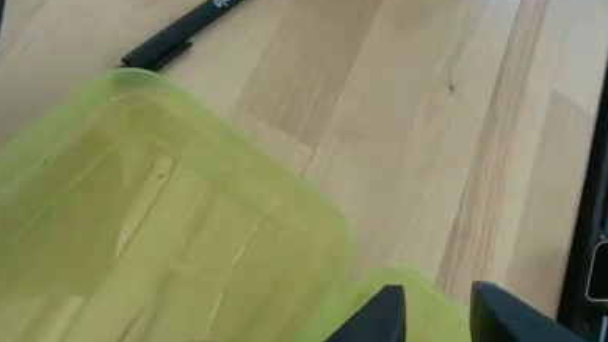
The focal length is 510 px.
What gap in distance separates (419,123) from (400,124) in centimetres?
1.4

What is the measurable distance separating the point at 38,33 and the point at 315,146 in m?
0.140

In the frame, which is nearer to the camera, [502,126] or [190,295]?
[190,295]

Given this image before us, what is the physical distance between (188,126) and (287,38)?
80 millimetres

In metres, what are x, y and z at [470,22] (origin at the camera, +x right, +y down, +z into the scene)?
(0.119, -0.105, 0.356)

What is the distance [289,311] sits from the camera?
25.6 cm

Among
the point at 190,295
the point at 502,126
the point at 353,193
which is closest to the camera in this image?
the point at 190,295

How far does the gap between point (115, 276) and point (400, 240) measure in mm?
149

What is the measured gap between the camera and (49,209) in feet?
0.775

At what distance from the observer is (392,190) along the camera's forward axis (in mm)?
295

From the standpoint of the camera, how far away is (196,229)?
0.831ft

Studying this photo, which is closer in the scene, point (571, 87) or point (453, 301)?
point (453, 301)

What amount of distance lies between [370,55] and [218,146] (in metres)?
0.114

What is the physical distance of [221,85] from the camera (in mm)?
280

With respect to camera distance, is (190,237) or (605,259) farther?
(605,259)

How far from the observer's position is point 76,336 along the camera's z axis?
224 millimetres

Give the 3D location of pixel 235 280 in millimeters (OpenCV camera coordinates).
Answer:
(-33, 54, 252)

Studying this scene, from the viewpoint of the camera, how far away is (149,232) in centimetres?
24.6

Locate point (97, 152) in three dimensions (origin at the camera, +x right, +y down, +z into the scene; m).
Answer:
(-0.093, -0.007, 0.249)

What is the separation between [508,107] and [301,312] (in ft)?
0.679

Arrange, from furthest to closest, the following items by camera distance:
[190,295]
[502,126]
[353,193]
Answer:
1. [502,126]
2. [353,193]
3. [190,295]

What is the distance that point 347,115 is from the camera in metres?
0.300

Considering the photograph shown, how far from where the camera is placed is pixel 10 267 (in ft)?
0.738
